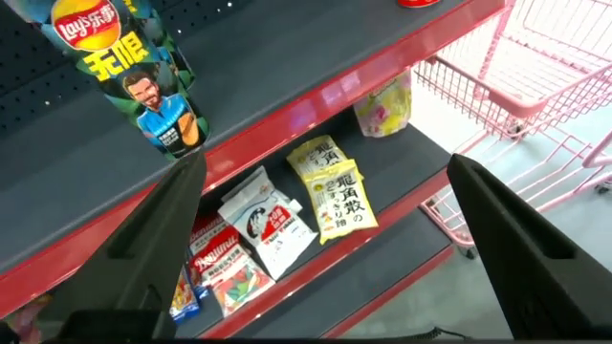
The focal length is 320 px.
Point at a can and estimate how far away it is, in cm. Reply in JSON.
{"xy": [92, 29], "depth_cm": 25.4}
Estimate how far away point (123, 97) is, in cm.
29.7
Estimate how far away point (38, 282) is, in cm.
35.1
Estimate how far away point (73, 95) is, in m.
0.527
